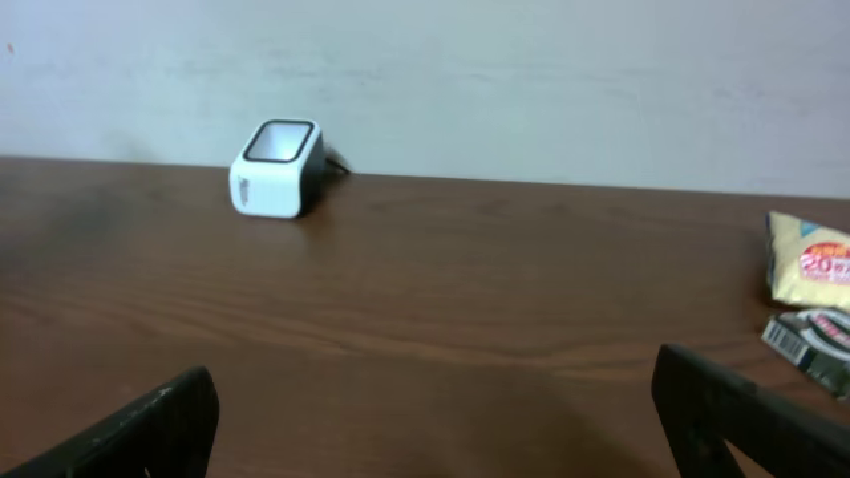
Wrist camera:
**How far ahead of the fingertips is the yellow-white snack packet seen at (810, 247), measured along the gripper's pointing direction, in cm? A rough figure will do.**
26 cm forward.

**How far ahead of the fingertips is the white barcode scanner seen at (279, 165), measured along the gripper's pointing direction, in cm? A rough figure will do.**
41 cm forward.

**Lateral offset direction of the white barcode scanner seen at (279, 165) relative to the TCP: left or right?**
Left, as far as I can tell.

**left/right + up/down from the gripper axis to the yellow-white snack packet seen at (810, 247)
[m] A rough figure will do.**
It's 0.33 m right and 0.09 m down in the gripper's frame.

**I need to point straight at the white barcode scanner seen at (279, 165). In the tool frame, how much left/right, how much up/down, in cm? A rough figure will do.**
To center the white barcode scanner seen at (279, 165) on the tool axis, the gripper moves 17 cm left and 6 cm down.

